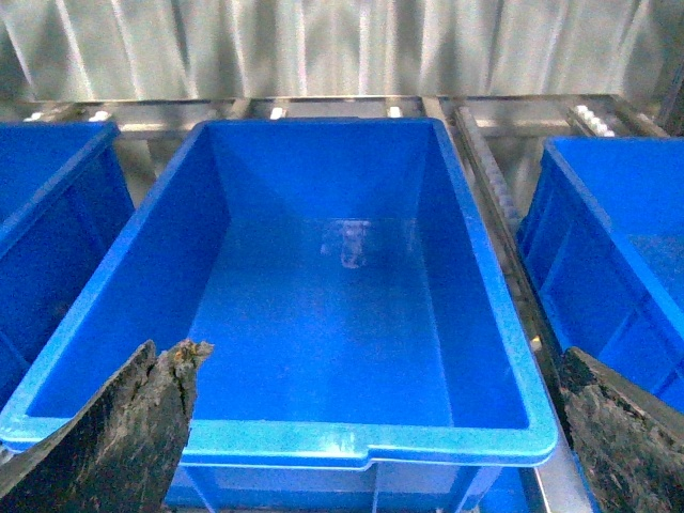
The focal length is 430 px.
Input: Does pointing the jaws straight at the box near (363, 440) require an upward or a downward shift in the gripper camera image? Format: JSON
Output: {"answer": "down"}
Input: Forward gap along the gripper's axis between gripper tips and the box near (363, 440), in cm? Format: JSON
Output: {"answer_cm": 8}
